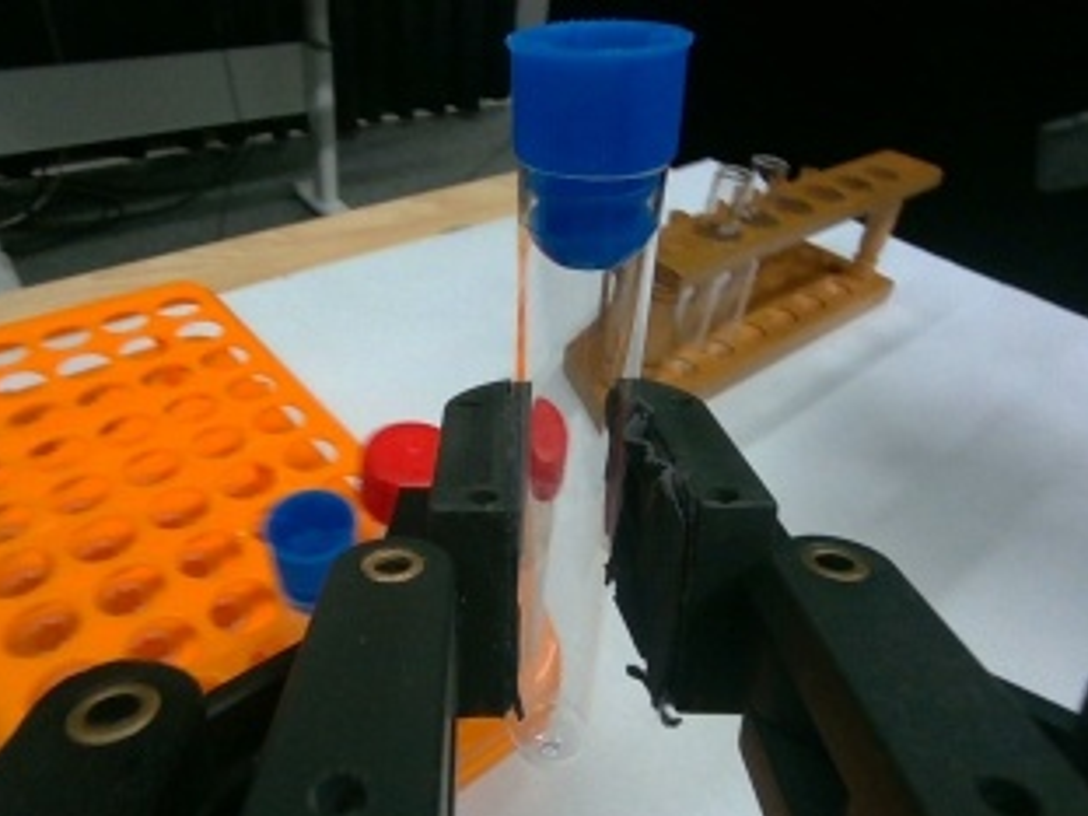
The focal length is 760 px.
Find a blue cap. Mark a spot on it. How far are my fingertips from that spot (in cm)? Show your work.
Where the fingertips would meet: pixel (566, 465), depth ≈ 11.2 cm
Blue cap: pixel (596, 68), depth ≈ 5.2 cm
Forward = object depth − fingertip depth = 5.2 − 11.2 = -6.0 cm
Right of the fingertips ≈ -0.4 cm
Down from the fingertips ≈ -3.1 cm
Distance = √(forward² + right² + down²) = √((-6.0)² + (-0.4)² + (-3.1)²) = 6.8 cm
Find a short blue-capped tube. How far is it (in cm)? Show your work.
Location: (313, 520)
Edges: (279, 579), (331, 495)
Size in pixels = √((331 − 279)² + (579 − 495)²) = 99 px
Actual size ≈ 1.7 cm
Distance = focal length × actual size ÷ size in pixels = 760 × 1.7 ÷ 99 = 13.1 cm
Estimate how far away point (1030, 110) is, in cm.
83.1
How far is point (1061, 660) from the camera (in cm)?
27.4
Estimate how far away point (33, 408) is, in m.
0.26
